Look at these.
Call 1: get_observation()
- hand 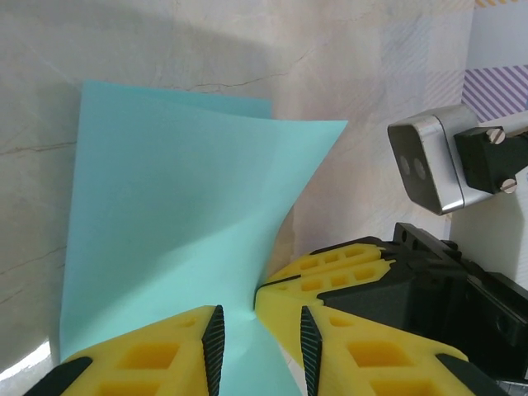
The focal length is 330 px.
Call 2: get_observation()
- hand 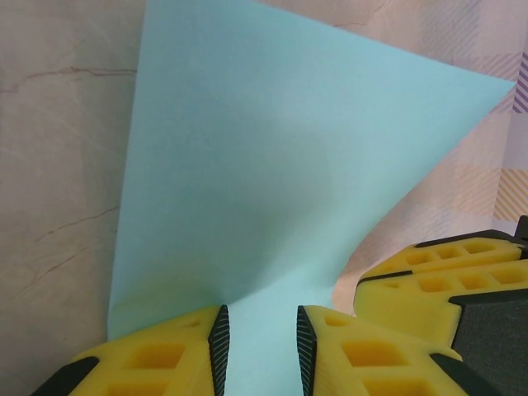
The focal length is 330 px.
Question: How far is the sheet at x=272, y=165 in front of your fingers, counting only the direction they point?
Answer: 0.8 inches.

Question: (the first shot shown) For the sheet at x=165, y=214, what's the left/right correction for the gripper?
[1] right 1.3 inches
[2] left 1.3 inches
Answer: 2

